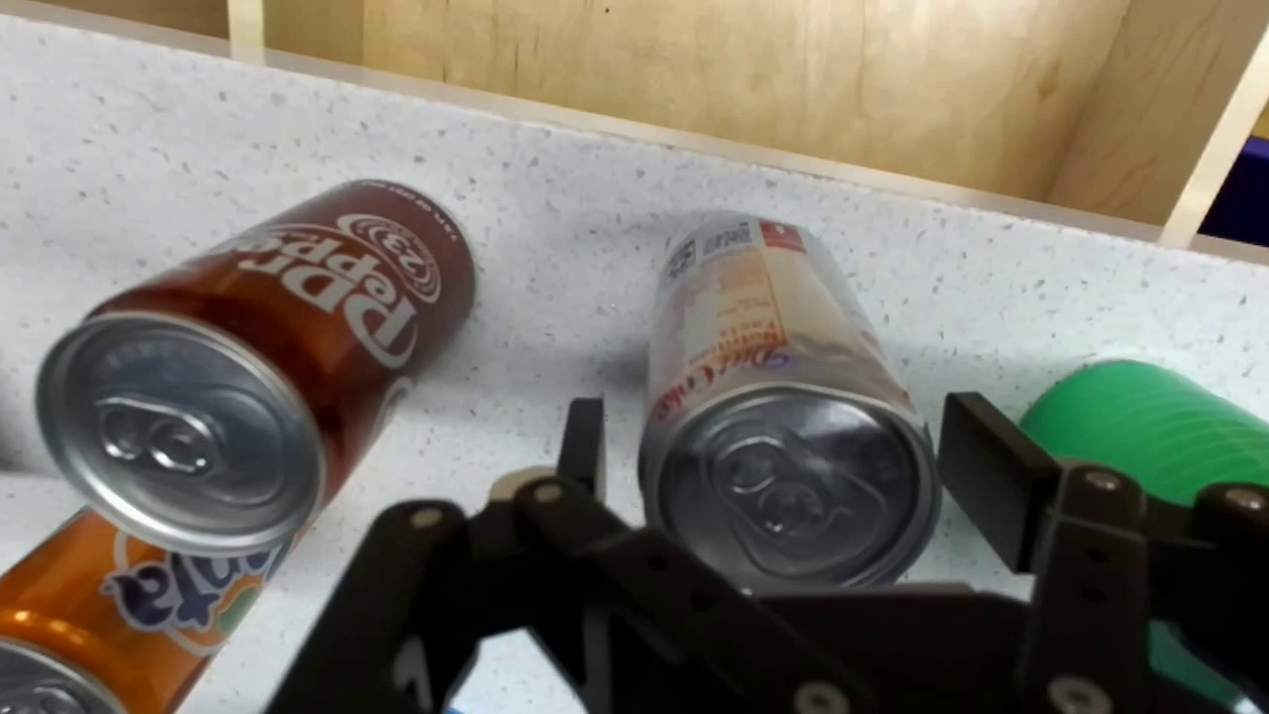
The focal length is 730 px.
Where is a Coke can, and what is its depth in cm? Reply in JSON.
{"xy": [769, 327], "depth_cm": 15.0}
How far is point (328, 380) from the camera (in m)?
0.139
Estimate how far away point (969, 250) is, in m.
0.219
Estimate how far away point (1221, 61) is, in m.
0.262
